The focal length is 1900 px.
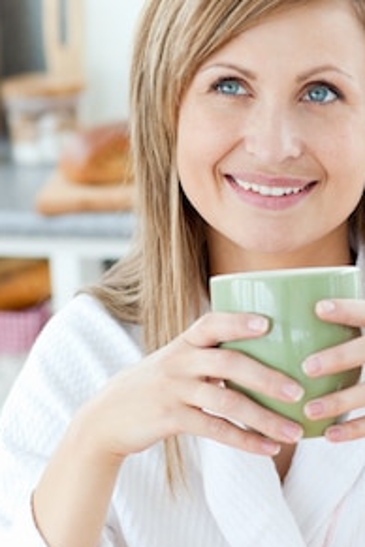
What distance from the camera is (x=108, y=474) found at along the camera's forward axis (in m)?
1.30

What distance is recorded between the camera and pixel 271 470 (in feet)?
4.85

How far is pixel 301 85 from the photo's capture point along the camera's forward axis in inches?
55.8

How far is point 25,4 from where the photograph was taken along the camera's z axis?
3403mm

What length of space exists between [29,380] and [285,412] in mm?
427

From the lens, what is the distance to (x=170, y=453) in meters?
1.49

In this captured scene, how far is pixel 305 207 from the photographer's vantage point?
1.41m

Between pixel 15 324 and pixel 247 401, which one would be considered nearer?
pixel 247 401

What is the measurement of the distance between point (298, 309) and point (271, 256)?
42 cm

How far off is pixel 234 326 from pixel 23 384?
0.42 m

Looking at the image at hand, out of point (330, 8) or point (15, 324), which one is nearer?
point (330, 8)

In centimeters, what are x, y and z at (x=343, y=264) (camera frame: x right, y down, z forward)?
(14, -1, 159)

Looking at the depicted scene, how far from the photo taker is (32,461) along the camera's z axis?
1.45 metres

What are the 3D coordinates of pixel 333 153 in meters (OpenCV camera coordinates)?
(0.11, -0.09, 1.41)

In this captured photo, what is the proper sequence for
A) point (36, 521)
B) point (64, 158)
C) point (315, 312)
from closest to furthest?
point (315, 312) → point (36, 521) → point (64, 158)

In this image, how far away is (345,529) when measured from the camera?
1492 mm

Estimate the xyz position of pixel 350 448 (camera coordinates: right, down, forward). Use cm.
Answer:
(13, 14, 151)

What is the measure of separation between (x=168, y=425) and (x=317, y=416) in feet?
0.44

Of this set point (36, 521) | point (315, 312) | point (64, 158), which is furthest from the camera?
point (64, 158)

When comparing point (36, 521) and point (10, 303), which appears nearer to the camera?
point (36, 521)

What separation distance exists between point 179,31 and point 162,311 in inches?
9.3

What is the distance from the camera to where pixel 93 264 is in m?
2.72

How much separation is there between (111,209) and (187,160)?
1236 millimetres
